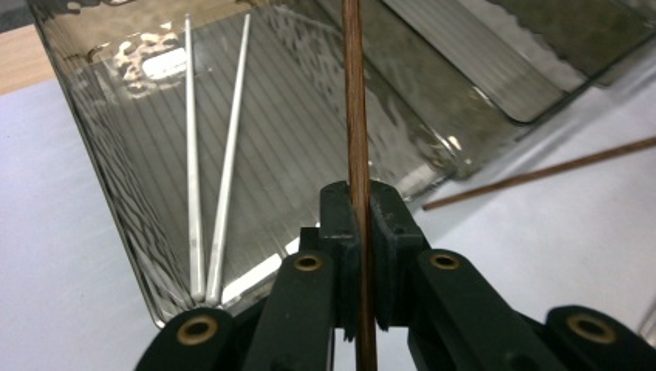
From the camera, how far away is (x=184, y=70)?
0.27m

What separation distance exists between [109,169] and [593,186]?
33.0cm

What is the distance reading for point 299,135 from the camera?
255 mm

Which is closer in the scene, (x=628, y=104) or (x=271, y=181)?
(x=271, y=181)

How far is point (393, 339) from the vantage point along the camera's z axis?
201 millimetres

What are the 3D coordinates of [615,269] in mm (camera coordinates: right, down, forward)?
(202, 59, 232)

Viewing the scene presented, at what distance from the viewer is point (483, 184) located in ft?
0.82

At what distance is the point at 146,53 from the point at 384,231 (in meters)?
0.28

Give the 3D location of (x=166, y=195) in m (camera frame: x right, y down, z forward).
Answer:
(-0.108, 0.007, 0.226)

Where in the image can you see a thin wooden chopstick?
[355,93]

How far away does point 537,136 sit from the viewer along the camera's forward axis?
276 mm

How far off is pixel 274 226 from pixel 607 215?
24.7cm

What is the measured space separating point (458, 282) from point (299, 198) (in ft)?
0.57

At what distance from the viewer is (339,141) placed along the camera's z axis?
0.26 metres

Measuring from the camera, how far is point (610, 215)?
0.820 ft

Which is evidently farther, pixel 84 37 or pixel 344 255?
pixel 84 37

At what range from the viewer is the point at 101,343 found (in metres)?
0.19

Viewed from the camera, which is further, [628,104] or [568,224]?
[628,104]
